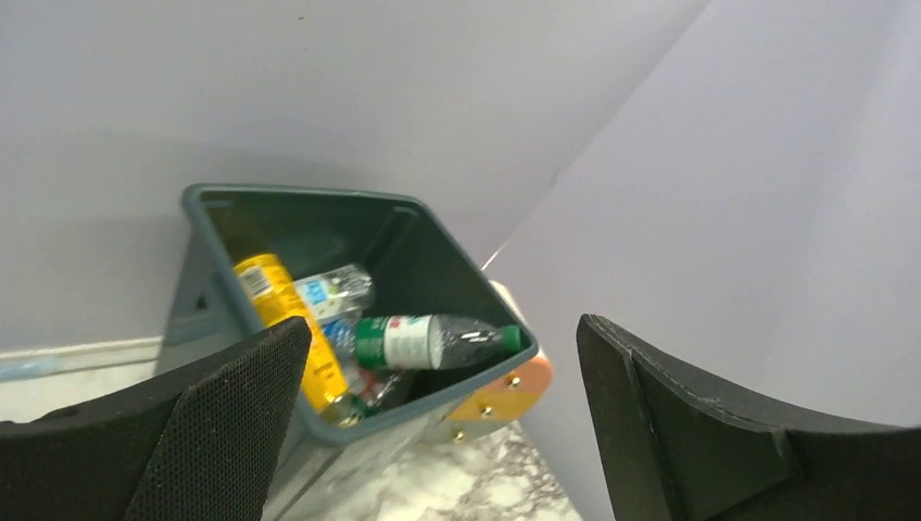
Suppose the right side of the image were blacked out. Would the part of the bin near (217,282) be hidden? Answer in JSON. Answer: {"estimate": "no"}
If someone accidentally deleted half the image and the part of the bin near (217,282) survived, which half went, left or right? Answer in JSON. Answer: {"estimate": "right"}
